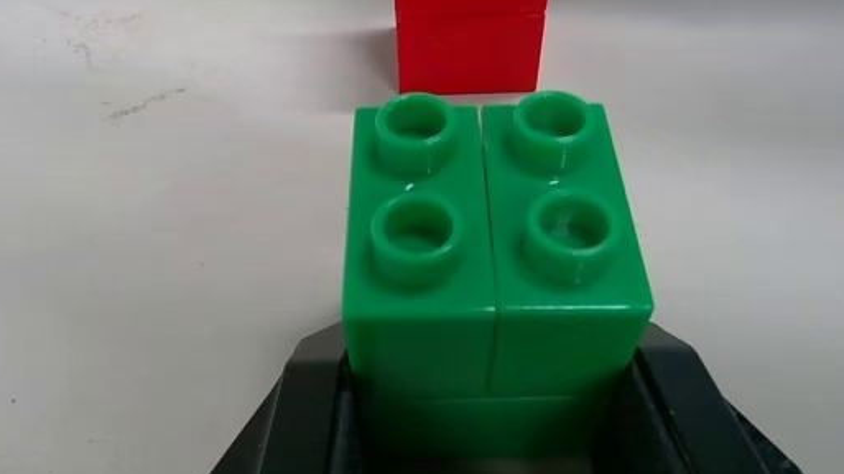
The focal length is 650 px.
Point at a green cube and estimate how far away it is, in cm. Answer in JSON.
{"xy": [573, 298], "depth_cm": 6.9}
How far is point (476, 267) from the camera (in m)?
0.072
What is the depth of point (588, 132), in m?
0.081
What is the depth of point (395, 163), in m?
0.081
